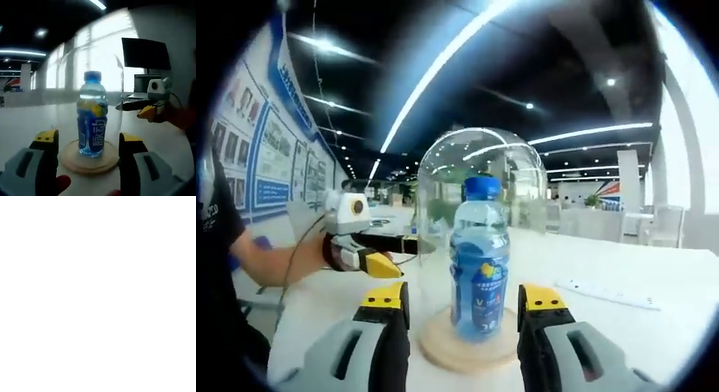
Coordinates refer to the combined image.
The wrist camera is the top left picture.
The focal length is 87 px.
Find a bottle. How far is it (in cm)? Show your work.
Location: (92, 114)
Edge pixels: (77, 114), (107, 114)
Apparent size = 107 - 77 = 30 px
True size ~ 6.2 cm
Depth = focal length * true size / apparent size = 87 * 6.2 / 30 = 18.0 cm
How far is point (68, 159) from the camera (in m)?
0.170
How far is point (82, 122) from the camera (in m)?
0.173
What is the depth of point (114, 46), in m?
1.400
